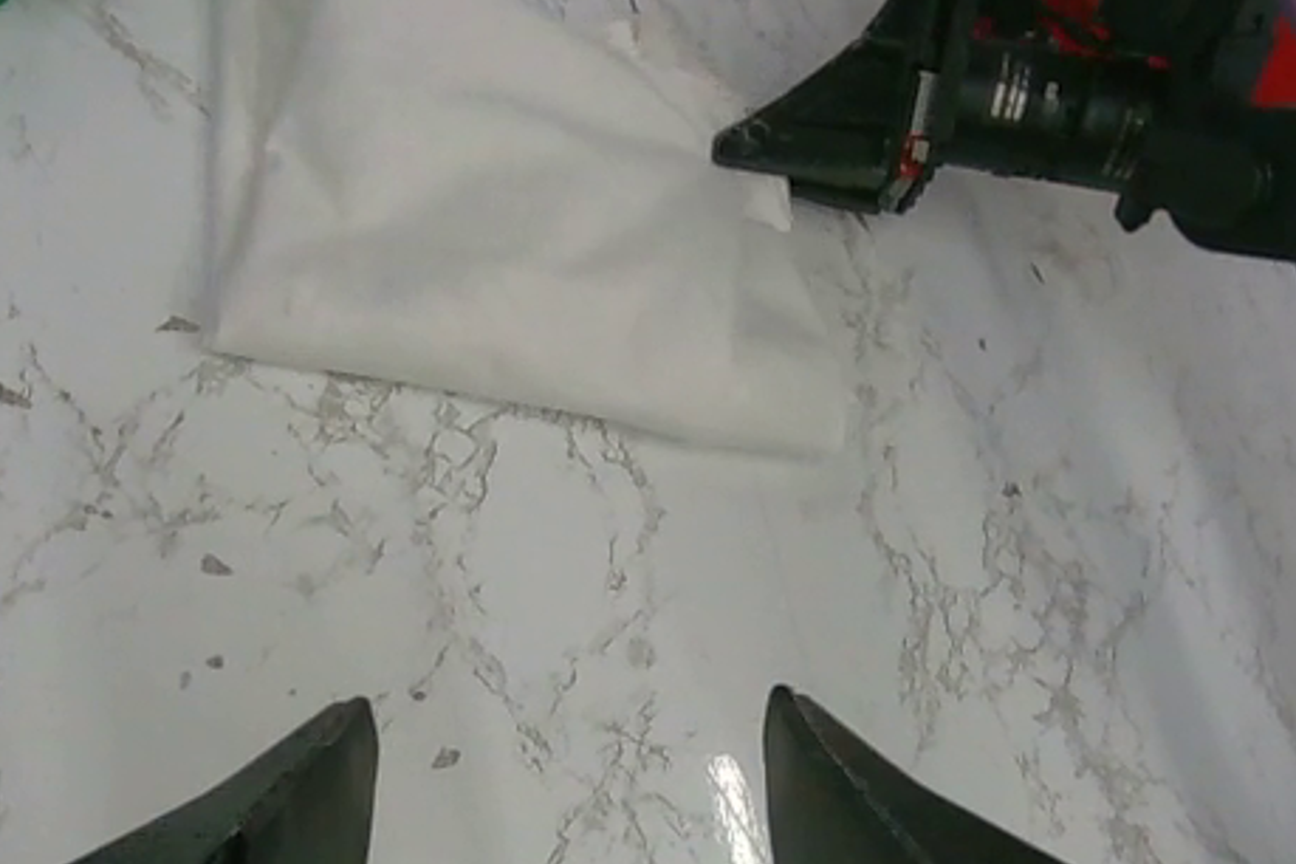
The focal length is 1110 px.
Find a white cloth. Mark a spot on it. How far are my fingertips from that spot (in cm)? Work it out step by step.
Where the fingertips would meet: at (564, 725), depth ~ 14.9 cm
White cloth: at (470, 199), depth ~ 47.1 cm
Ahead = object depth - fingertip depth = 47.1 - 14.9 = 32.2 cm
Right of the fingertips ~ -4.4 cm
Down from the fingertips ~ -18.4 cm
Straight-line distance = sqrt(ahead**2 + right**2 + down**2) = sqrt(32.2**2 + (-4.4)**2 + (-18.4)**2) = 37.3 cm
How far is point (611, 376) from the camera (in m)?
0.476
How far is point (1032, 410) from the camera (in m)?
0.593
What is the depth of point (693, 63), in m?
0.557
